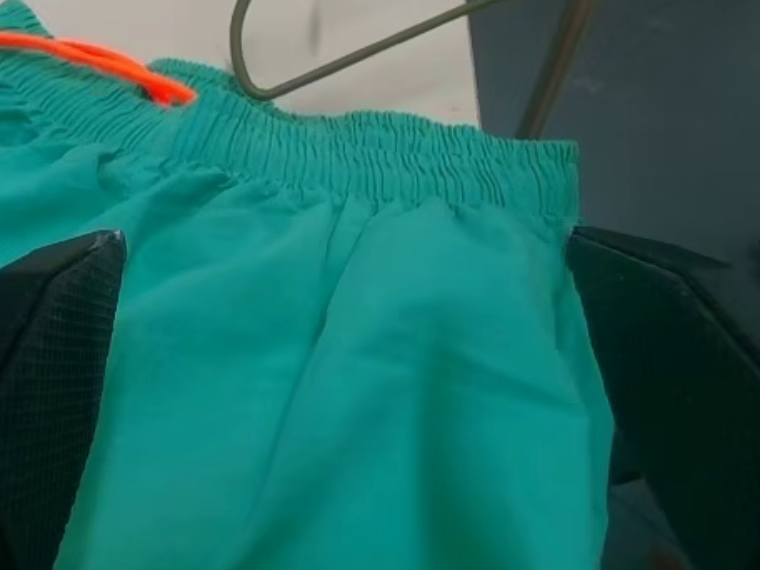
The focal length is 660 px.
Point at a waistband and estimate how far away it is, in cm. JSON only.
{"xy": [404, 157], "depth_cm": 18.5}
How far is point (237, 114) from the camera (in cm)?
19.9
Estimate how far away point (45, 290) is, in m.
0.075
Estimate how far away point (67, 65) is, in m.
0.214
